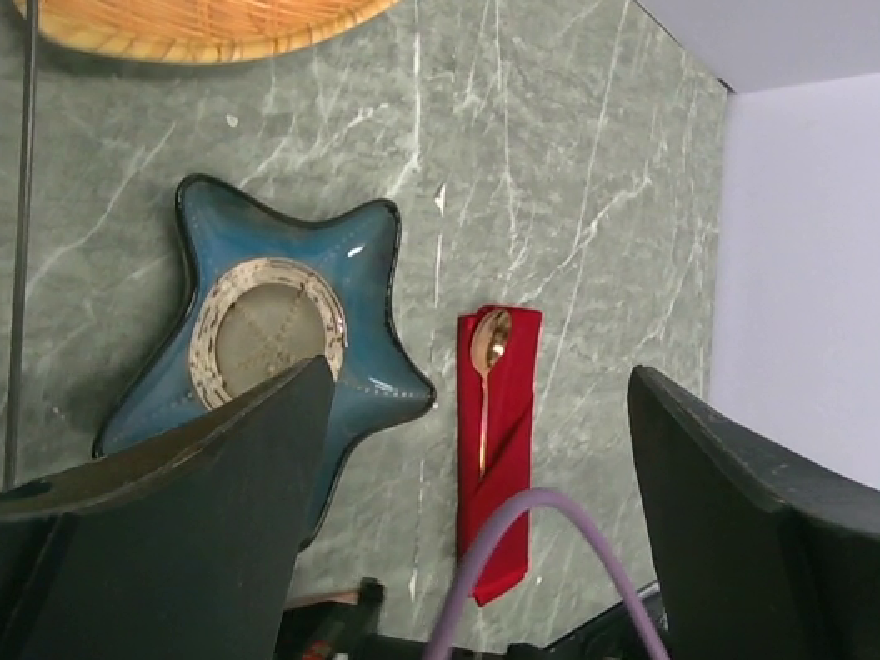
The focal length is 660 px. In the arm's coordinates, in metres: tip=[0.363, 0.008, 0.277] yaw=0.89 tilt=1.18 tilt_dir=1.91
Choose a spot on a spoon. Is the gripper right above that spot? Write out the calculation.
Spoon: pixel (492, 334)
Going straight down, the gripper lands at: (67, 337)
Offset right in the picture ≈ 0.295 m
Offset up in the picture ≈ -0.004 m
Picture right, in the arm's axes = (cos(yaw), sin(yaw)) = (cos(0.89), sin(0.89)) = (0.629, 0.777)
Picture up, in the arm's axes = (-sin(yaw), cos(yaw)) = (-0.777, 0.629)
Move = offset right × picture right + offset up × picture up = 0.295 × (0.629, 0.777) + (-0.004) × (-0.777, 0.629) = (0.189, 0.227) m
Goal = tip + move = (0.363, 0.008) + (0.189, 0.227) = (0.552, 0.235) m
Distance to move = √(0.189² + 0.227²) = 0.295 m
Lined up (within 0.02 m)? 0.295 ≥ 0.02, so no
